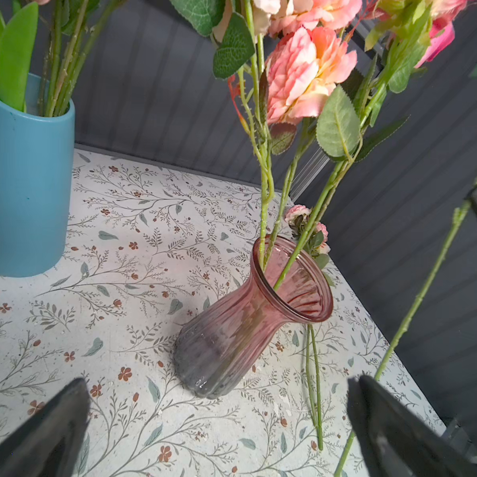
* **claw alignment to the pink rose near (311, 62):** right 6.9 centimeters, up 10.8 centimeters
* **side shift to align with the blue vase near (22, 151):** left 17.1 centimeters
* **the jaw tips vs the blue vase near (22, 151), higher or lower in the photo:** lower
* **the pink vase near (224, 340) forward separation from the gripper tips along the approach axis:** 16.2 centimeters
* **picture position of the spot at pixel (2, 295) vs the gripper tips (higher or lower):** higher
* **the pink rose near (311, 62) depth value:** 19.4 centimeters
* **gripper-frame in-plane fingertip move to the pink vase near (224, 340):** right 0.7 centimeters, down 14.4 centimeters
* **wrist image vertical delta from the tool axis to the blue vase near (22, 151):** up 4.7 centimeters
